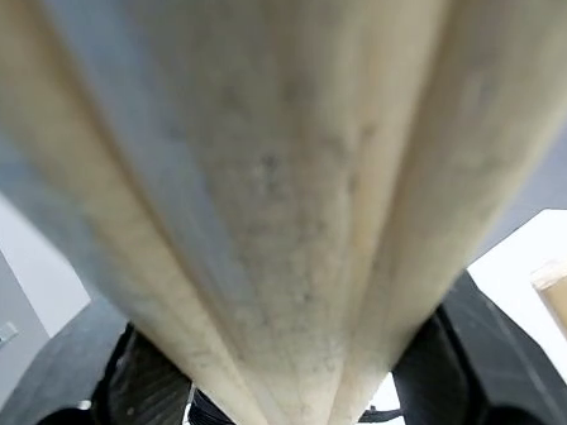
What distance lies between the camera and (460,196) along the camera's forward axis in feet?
0.138

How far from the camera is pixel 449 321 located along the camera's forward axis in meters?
0.061

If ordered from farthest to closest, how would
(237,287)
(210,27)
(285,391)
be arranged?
(285,391) > (237,287) > (210,27)

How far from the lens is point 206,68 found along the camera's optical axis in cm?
3.1

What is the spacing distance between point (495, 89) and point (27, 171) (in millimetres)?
44

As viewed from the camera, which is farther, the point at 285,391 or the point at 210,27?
the point at 285,391

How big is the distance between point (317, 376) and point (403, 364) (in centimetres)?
1.7

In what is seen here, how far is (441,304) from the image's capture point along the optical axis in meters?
0.064

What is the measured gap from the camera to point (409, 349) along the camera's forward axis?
70 mm

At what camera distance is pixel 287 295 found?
0.173 feet

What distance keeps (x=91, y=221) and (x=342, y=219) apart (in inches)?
1.08

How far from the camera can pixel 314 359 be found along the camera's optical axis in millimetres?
66

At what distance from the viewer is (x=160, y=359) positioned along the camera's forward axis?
2.67 inches

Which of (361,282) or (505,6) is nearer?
(505,6)

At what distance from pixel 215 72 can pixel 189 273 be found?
2.9 centimetres

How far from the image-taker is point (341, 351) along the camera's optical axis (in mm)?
65

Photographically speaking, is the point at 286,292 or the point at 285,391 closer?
the point at 286,292

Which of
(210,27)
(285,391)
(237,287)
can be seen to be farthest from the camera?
(285,391)

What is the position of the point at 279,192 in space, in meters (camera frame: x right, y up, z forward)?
(0.000, 0.002, 0.038)

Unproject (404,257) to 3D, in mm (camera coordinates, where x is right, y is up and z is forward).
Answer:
(16, -6, 51)

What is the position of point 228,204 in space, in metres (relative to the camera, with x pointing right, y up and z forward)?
(-0.006, 0.001, 0.040)

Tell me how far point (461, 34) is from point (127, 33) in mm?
26
